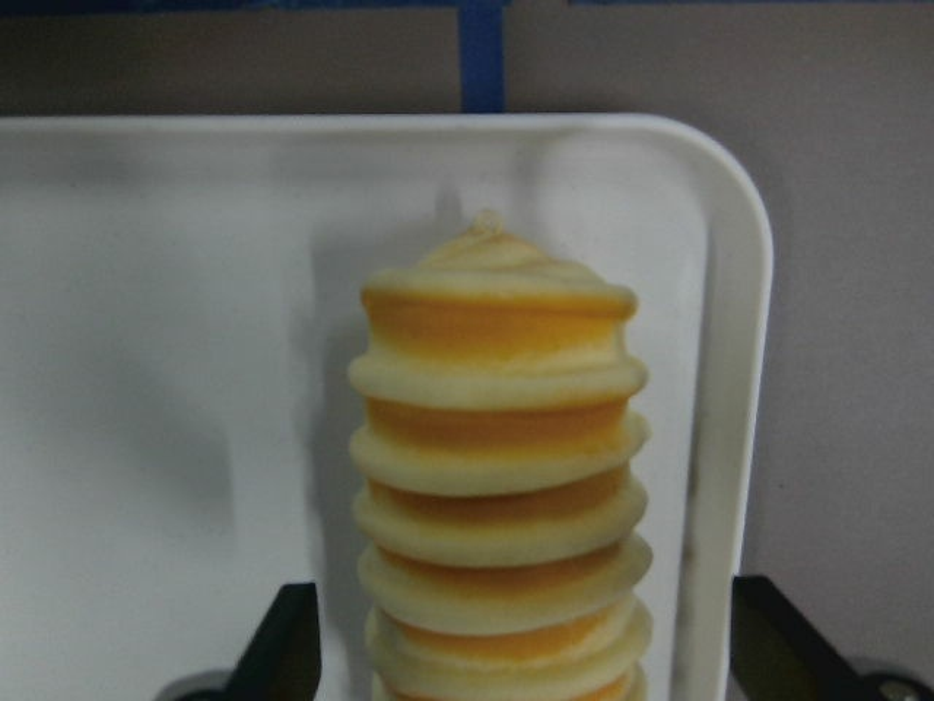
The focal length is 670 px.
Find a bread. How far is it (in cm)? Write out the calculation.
Pixel: (496, 468)
Opposite edges: (355, 462), (635, 455)
Span in pixels = sqrt((635 - 355)**2 + (462 - 455)**2) = 280 px
True span ~ 5.8 cm
Distance = focal length * true span / span in pixels = 670 * 5.8 / 280 = 13.9 cm
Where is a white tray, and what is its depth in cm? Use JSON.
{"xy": [145, 365], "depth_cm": 16.4}
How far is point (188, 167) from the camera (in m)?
0.152
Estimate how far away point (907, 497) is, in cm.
18.4
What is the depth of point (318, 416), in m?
0.169
